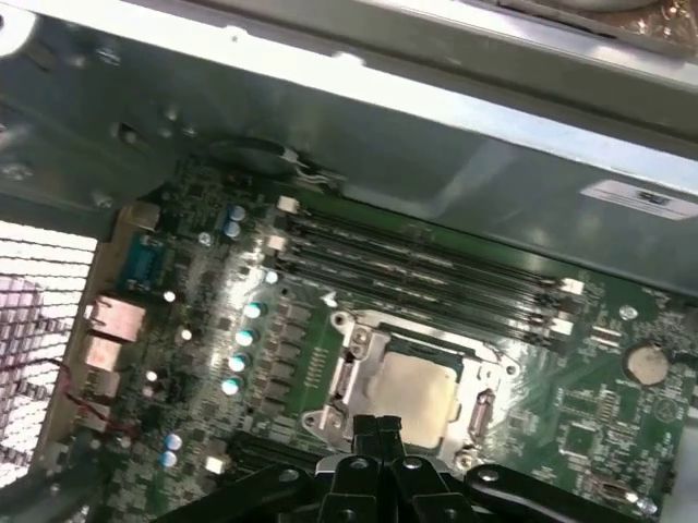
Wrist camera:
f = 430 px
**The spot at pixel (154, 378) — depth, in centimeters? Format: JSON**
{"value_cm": 22.0}

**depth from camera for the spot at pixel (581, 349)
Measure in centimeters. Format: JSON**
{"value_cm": 22.8}

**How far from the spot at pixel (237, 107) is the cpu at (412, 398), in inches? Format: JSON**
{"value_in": 6.2}

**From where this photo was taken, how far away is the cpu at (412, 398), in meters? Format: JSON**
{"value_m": 0.220}

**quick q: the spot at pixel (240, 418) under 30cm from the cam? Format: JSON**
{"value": true}

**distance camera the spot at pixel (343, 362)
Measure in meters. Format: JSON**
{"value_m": 0.225}

